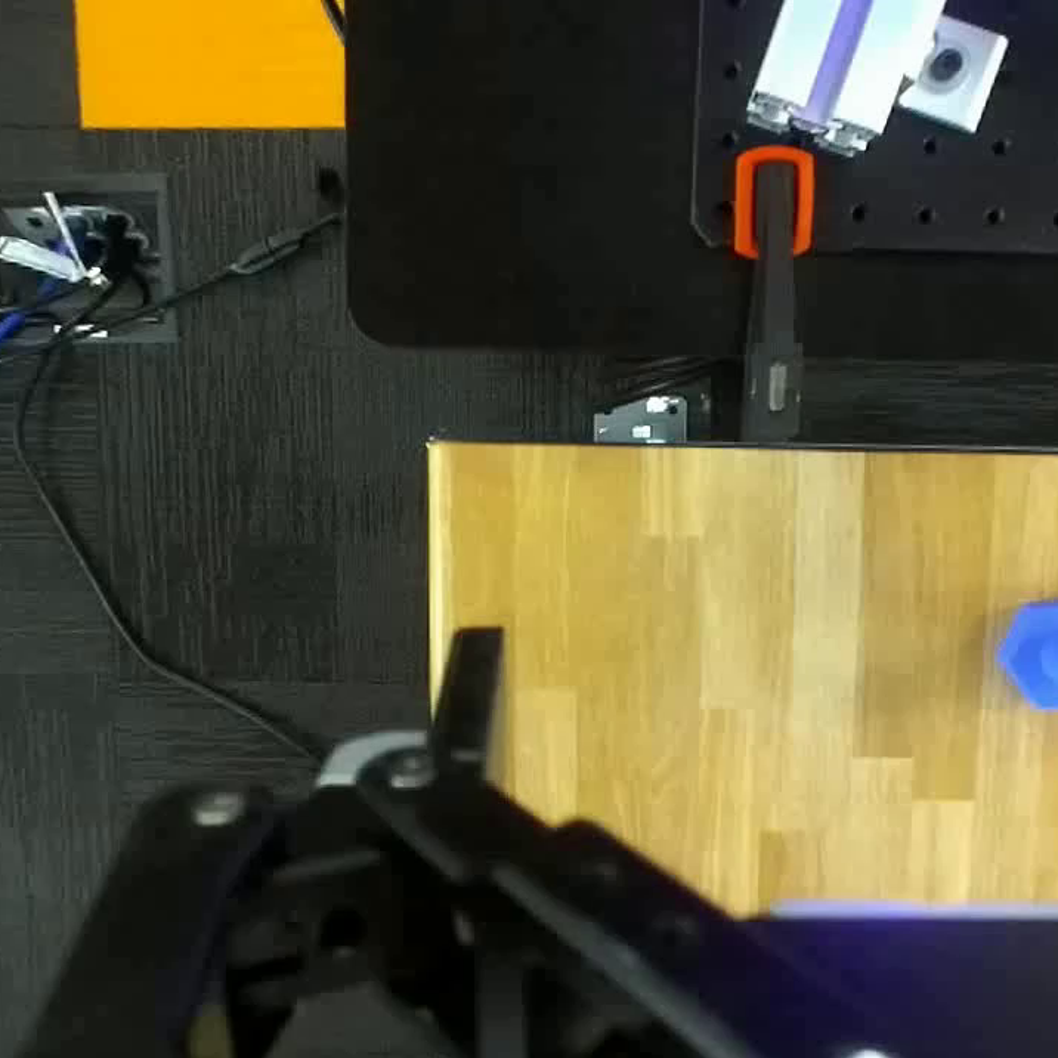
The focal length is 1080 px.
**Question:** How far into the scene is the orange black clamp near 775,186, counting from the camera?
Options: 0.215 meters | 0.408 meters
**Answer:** 0.408 meters

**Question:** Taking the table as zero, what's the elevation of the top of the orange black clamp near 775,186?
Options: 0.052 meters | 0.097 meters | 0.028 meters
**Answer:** 0.052 meters

